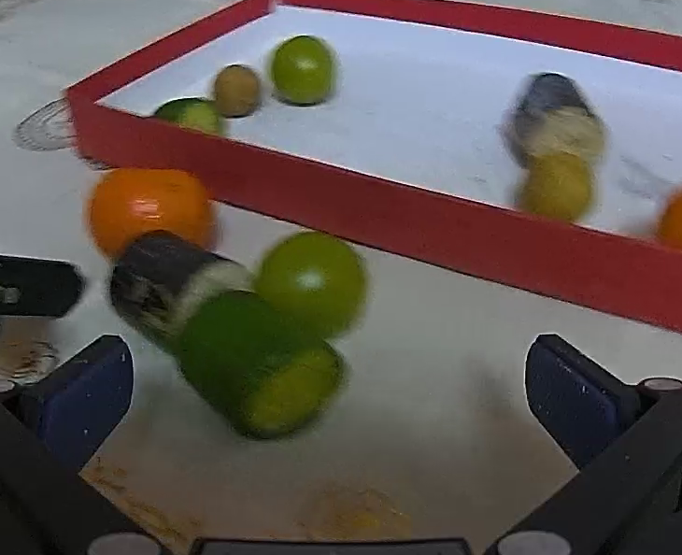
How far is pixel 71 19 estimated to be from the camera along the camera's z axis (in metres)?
0.515

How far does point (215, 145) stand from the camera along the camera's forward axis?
26.3 centimetres

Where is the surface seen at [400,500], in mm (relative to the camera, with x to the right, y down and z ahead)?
(15, 58, 173)

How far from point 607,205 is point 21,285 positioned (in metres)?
0.223

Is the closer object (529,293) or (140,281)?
(140,281)

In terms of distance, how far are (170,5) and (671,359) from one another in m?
0.471

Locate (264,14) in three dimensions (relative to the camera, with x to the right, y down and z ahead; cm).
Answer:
(-4.9, -16.6, 42.1)

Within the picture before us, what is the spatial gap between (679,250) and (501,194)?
100mm

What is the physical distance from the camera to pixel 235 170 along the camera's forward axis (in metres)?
0.266

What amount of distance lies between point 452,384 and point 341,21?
28.5cm

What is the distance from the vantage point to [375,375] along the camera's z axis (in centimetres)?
21.0

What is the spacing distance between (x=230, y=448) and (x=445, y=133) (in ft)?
0.641

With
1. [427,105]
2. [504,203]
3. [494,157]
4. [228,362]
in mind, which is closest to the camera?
[228,362]

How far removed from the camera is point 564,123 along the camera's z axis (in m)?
0.273

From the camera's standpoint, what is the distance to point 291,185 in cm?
25.6

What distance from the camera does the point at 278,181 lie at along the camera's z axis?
25.8 cm

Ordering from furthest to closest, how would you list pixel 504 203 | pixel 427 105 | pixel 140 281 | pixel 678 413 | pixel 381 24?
pixel 381 24 → pixel 427 105 → pixel 504 203 → pixel 140 281 → pixel 678 413

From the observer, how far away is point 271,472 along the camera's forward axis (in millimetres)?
181

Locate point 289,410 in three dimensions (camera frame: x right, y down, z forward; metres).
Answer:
(-0.014, 0.035, 0.183)

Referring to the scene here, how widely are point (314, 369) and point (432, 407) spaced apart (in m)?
0.039

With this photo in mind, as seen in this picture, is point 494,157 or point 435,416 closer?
point 435,416

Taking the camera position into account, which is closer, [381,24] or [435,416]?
[435,416]

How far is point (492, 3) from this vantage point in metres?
0.494
